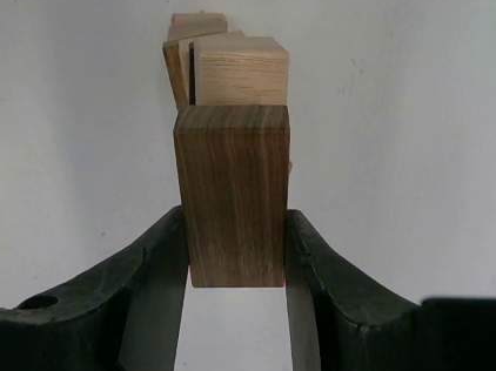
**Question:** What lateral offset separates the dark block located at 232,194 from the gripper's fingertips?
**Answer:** Left by 0.001m.

